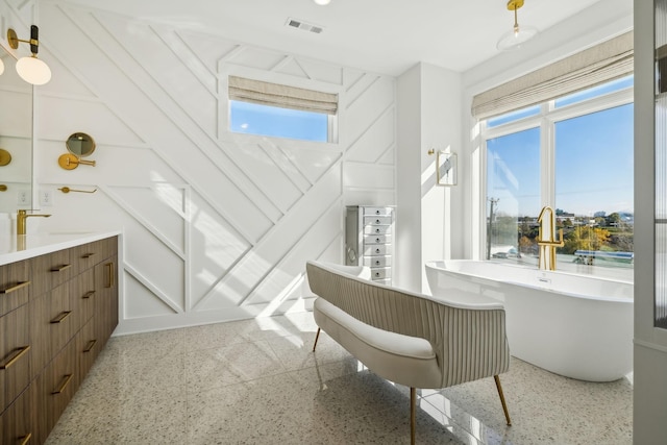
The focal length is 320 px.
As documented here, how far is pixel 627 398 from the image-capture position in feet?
6.31

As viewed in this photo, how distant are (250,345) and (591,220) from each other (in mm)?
3297

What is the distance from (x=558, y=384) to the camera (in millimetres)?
2088

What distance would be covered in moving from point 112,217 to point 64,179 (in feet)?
1.53

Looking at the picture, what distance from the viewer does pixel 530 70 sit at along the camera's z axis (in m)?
3.34

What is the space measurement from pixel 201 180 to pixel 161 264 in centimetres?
90

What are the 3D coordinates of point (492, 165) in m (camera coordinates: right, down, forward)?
(1.97, -0.71, 3.95)

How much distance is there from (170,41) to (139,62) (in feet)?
1.23

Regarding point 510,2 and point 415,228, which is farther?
point 415,228

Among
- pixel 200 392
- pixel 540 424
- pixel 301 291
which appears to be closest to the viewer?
pixel 540 424

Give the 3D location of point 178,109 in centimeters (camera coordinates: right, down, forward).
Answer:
(-152, -111, 314)

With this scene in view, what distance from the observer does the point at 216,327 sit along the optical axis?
3.16 metres

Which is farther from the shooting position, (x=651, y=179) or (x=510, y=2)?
(x=510, y=2)

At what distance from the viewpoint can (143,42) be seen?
9.89 feet

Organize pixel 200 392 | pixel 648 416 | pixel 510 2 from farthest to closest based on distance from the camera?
pixel 510 2 > pixel 200 392 > pixel 648 416

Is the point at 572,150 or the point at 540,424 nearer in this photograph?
the point at 540,424

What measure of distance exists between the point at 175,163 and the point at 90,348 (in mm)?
1768

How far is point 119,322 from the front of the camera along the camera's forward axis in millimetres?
2922

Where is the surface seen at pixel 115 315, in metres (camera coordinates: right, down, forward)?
(-1.88, 0.80, 2.76)

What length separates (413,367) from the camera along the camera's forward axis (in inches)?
58.2

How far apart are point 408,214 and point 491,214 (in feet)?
3.30

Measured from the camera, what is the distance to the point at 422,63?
3.86 m

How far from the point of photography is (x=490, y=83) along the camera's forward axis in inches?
148
